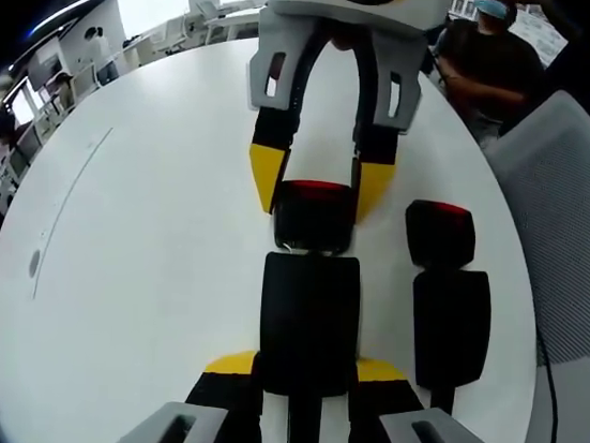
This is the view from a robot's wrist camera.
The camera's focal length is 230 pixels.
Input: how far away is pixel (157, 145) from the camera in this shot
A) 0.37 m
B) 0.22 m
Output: B) 0.22 m
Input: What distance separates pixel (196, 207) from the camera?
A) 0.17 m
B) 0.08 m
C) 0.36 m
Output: A) 0.17 m
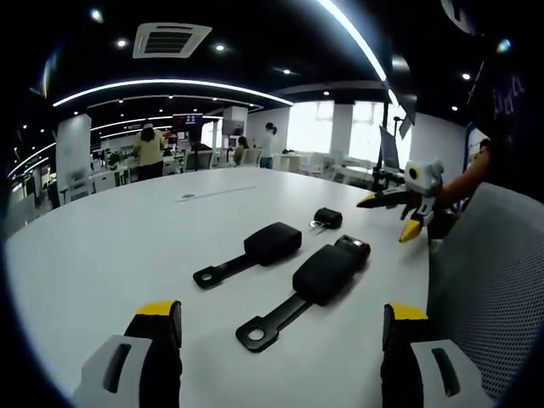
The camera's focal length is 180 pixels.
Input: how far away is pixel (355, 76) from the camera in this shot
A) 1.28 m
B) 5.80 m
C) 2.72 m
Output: C) 2.72 m
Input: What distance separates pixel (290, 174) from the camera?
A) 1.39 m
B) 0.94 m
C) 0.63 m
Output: B) 0.94 m
